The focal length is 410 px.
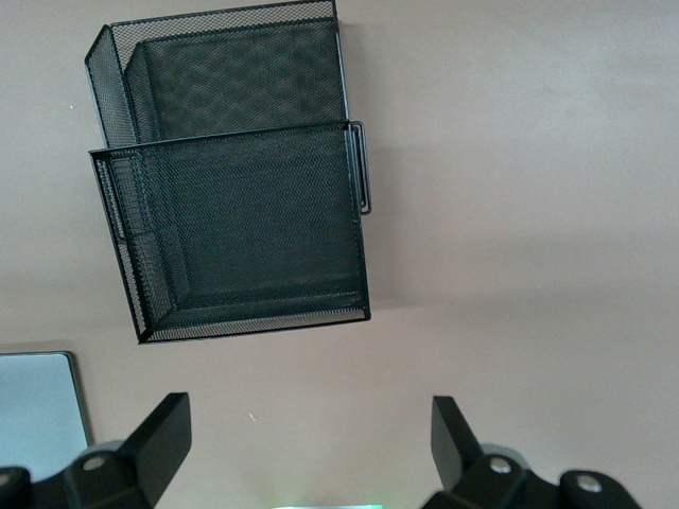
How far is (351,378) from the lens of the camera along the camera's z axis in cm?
60.2

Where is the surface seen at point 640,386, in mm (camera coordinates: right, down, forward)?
(442, 194, 603)

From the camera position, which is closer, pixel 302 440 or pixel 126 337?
pixel 126 337

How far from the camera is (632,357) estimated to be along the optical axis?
0.592 m

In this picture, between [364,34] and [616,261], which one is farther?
[616,261]

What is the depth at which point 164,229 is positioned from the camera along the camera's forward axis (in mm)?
513

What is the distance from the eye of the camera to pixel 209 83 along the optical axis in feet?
1.666

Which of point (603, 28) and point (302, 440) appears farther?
point (302, 440)

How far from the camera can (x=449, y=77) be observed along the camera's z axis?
1.663 ft

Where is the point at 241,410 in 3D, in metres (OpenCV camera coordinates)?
(-0.152, 0.233, 0.616)

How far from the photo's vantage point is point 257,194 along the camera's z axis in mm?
535

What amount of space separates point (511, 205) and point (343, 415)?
1.270ft

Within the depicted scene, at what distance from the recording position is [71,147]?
0.529 m

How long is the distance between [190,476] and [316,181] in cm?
50.5

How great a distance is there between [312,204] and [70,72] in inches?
13.49

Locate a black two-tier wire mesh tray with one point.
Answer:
(239, 174)

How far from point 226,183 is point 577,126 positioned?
1.496 ft

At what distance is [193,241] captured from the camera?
0.549 m
